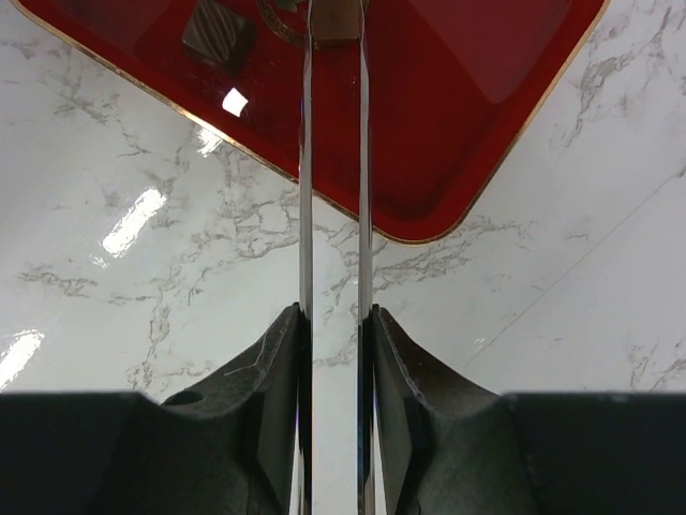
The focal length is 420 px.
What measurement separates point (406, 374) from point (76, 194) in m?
0.206

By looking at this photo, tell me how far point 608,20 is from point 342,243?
6.90 inches

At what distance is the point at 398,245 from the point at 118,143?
154mm

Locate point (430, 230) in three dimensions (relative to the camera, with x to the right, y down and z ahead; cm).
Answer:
(4.5, -1.4, 21.2)

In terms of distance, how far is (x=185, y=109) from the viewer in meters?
0.190

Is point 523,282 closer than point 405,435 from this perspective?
No

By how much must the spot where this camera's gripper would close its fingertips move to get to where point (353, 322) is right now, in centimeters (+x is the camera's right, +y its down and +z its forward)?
(0.9, 1.6, 9.0)

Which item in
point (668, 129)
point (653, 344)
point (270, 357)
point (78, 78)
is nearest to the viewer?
point (270, 357)

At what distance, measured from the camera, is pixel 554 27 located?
0.207 metres

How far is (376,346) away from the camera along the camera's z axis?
0.391 feet

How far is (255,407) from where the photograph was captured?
0.067 m

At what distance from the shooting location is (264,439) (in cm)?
6.9

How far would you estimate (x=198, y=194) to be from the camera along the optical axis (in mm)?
218

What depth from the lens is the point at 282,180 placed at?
21.9cm

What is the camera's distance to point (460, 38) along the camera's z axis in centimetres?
20.7

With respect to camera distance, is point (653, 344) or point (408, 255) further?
point (653, 344)

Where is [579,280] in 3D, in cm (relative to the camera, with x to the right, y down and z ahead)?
(13.7, 1.3, 24.0)

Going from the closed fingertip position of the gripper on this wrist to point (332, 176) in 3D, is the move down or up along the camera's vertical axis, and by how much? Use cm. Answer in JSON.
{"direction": "up", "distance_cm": 6.3}

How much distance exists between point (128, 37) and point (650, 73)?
26.3cm

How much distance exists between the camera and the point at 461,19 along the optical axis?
0.205 meters

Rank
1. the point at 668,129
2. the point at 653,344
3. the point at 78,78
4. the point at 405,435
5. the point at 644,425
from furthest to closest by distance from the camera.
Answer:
the point at 653,344
the point at 668,129
the point at 78,78
the point at 405,435
the point at 644,425

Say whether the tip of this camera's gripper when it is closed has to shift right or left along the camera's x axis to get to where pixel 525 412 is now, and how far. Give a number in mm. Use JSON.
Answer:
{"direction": "right", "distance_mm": 17}

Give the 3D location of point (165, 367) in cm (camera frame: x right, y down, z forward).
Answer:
(-10.1, 6.2, 23.9)

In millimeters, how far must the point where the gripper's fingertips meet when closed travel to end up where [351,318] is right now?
90

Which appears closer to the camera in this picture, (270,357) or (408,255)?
(270,357)

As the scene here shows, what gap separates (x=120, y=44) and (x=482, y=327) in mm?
240

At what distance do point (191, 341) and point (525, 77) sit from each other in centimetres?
22.7
